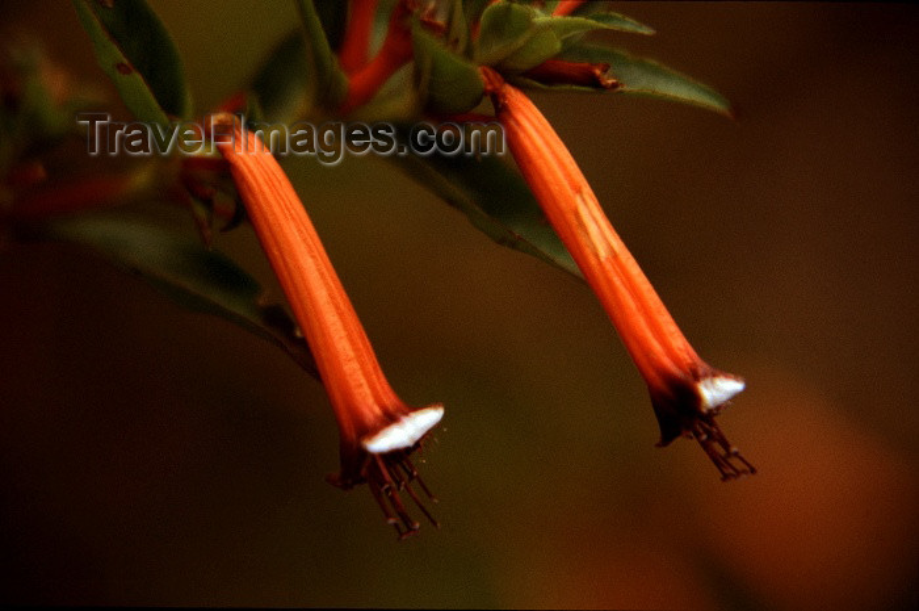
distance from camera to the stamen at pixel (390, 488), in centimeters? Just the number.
6.7
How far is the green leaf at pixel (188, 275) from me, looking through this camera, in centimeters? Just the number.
7.5
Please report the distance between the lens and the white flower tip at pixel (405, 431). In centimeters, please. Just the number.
6.5
